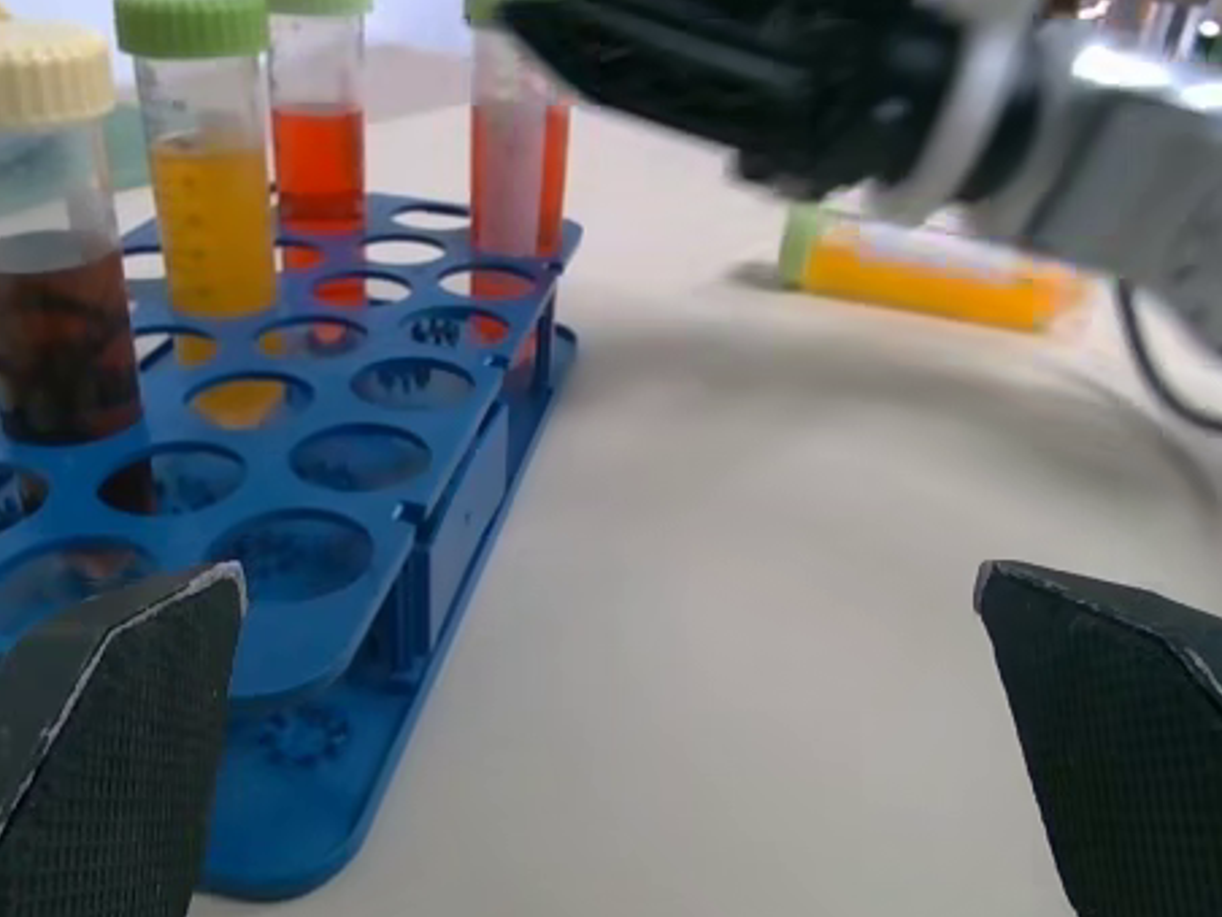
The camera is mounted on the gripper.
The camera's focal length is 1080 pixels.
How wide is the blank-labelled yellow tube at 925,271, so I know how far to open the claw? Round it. I'd estimate 0.03 m.
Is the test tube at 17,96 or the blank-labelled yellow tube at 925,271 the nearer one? The test tube is nearer.
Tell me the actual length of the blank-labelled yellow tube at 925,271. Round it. Best guess, 0.12 m.
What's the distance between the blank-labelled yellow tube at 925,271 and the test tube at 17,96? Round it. About 0.35 m, straight-line.
